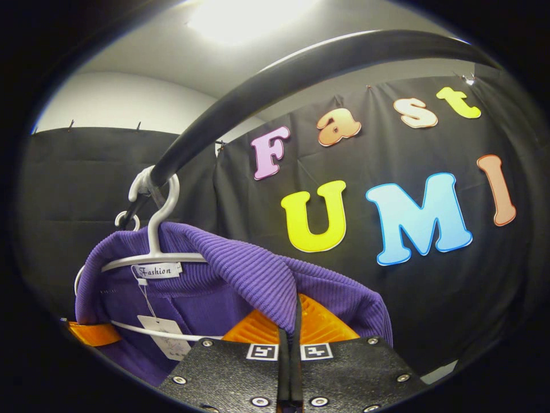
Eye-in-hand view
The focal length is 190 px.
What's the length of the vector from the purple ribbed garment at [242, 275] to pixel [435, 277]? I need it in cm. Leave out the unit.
69.5
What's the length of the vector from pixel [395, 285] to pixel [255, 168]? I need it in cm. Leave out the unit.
101.6
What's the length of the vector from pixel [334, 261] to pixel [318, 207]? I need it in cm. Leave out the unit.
27.7
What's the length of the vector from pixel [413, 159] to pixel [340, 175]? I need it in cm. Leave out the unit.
33.4
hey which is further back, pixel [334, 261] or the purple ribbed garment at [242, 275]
pixel [334, 261]
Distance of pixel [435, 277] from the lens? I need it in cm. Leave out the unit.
41.3
